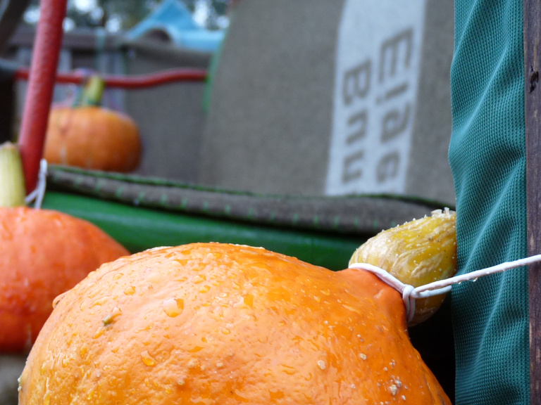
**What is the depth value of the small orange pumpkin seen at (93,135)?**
About 1804 millimetres

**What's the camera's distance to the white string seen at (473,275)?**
About 665 millimetres

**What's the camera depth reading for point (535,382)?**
About 635 millimetres

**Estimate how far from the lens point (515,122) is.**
About 660 millimetres

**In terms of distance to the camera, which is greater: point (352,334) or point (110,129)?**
Point (110,129)

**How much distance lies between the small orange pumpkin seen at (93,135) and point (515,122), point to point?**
About 1178 millimetres

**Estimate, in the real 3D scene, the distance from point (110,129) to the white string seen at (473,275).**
About 1200 millimetres

